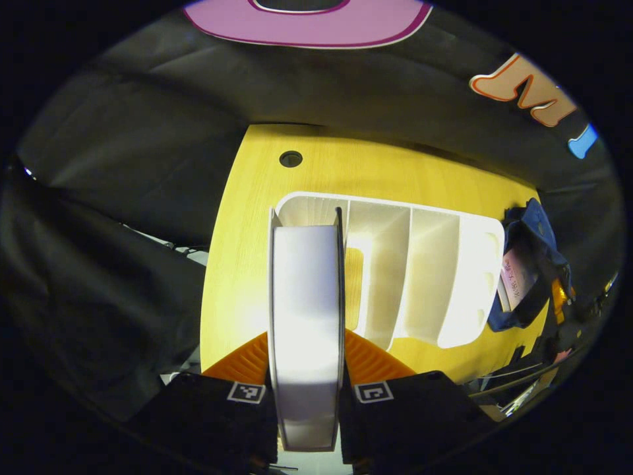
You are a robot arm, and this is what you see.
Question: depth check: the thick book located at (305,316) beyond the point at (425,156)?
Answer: No.

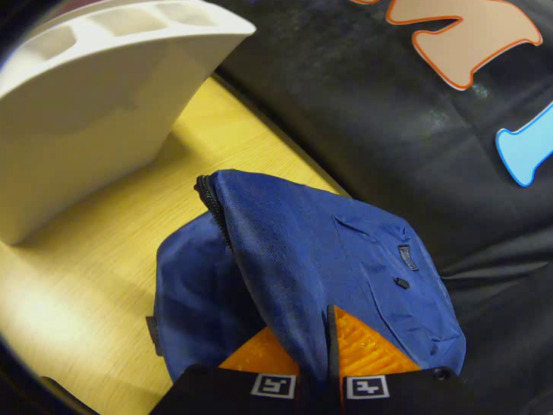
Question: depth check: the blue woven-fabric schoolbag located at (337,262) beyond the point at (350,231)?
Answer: No.

